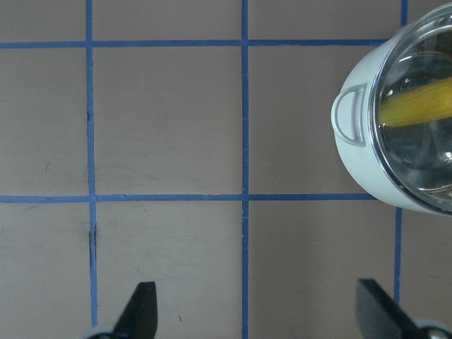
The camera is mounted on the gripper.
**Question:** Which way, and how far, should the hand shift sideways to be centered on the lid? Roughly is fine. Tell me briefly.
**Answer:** 22 cm right, more or less.

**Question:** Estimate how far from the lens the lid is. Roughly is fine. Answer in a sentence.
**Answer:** Its depth is about 42 cm.

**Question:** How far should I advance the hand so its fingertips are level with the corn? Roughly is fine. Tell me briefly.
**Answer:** Roughly 27 cm.

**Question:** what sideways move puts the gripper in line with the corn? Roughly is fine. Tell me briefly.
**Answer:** Something like 24 cm right.

